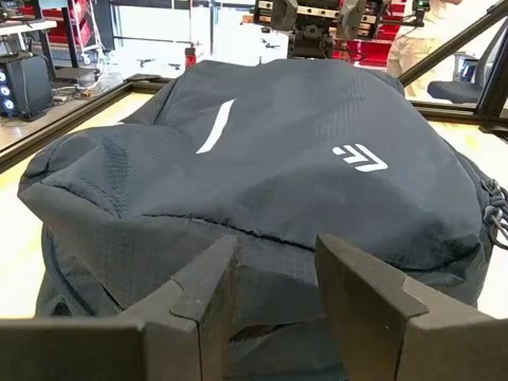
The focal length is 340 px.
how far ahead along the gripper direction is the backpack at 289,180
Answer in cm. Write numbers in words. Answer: five centimetres
